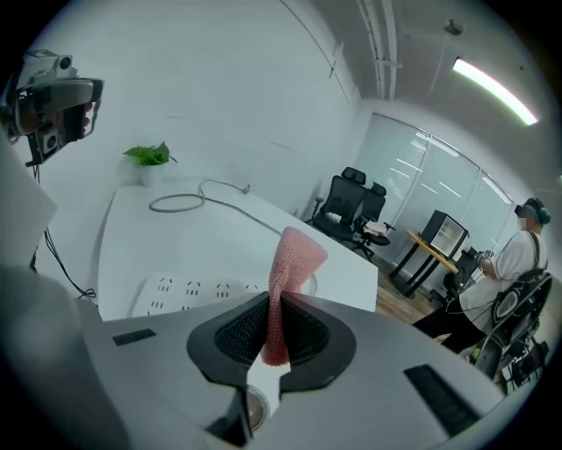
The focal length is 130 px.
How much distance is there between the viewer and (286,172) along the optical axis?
4.177ft

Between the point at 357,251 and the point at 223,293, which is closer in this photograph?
the point at 223,293

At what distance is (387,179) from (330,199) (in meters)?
1.257

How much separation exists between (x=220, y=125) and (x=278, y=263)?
33.00 inches

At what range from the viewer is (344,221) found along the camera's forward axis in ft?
5.842

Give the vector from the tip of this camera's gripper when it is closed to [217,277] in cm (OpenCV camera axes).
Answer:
(-10.6, 3.8, 11.2)

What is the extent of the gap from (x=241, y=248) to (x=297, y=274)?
0.715ft

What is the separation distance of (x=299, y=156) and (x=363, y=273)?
1.283m

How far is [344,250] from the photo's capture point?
43.2 cm

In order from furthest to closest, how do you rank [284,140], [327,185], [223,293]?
[327,185] > [284,140] > [223,293]

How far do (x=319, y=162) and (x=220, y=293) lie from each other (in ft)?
6.186

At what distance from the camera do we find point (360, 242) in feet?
6.871

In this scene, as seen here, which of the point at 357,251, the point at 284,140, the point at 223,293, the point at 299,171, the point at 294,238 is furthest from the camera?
the point at 357,251

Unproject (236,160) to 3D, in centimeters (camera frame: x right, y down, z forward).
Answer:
(-28.5, -43.5, 80.1)

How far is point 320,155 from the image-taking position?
1594 millimetres

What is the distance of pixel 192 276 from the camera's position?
7.21 inches

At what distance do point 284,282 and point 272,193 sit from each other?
1226mm

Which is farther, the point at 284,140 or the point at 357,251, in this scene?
the point at 357,251

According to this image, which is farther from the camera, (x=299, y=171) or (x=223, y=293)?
(x=299, y=171)

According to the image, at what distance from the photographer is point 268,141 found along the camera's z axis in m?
0.903

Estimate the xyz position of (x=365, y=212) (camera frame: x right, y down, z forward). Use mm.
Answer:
(1406, -234, 1960)

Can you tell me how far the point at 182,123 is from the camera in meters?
0.453

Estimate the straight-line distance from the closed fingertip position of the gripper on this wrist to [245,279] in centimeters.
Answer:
14.7

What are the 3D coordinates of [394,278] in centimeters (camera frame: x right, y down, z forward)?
(191.6, 86.3, 173.5)

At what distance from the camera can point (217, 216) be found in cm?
39.4

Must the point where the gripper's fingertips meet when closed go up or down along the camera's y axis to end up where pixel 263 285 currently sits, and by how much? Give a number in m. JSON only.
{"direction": "down", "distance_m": 0.043}

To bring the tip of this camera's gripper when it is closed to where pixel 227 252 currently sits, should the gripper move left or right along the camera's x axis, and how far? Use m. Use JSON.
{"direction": "left", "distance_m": 0.108}
